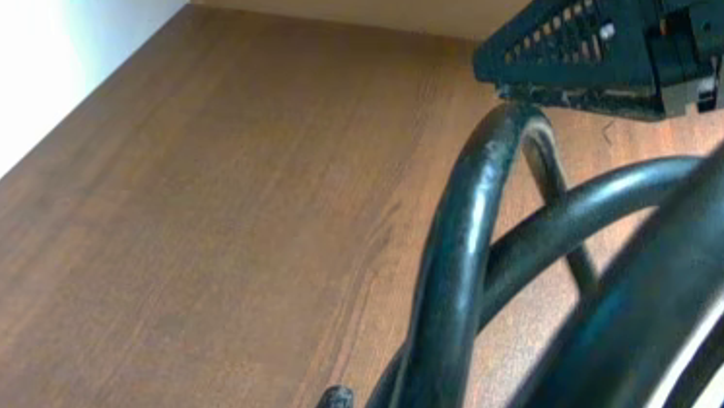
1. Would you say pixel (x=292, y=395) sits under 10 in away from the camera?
No
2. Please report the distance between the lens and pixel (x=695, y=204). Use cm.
Around 6.1 cm
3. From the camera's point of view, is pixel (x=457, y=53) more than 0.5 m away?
Yes
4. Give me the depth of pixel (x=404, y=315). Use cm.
Around 54.5 cm
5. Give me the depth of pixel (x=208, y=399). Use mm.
Around 489 mm
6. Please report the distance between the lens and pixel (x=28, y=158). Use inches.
Around 27.9 in
